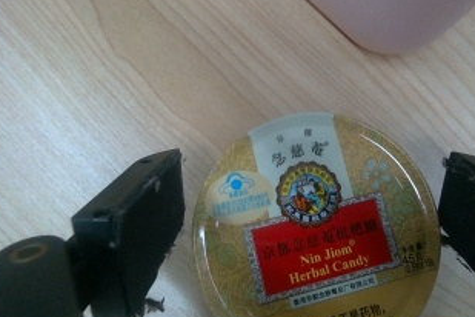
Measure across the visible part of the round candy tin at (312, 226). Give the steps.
Real size ~ 6.8 cm
Edges: (194, 226), (437, 226)
Size in the image = 437 - 194 = 243 px
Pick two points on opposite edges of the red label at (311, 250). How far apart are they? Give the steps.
Real size ~ 3.6 cm
Edges: (258, 264), (385, 231)
Size in the image = sqrt((385 - 258)**2 + (264 - 231)**2) = 131 px
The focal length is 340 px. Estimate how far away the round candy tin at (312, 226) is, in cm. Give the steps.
Depth = focal length * real size / size in the image = 340 * 6.8 / 243 = 9.5 cm
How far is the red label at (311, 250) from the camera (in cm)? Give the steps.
Depth = focal length * real size / size in the image = 340 * 3.6 / 131 = 9.3 cm
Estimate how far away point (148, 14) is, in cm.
12.4
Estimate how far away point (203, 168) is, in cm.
11.6
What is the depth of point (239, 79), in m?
0.122
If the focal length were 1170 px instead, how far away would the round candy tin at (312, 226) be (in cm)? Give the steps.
Depth = focal length * real size / size in the image = 1170 * 6.8 / 243 = 32.7 cm
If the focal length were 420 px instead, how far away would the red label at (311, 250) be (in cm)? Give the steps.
Depth = focal length * real size / size in the image = 420 * 3.6 / 131 = 11.5 cm
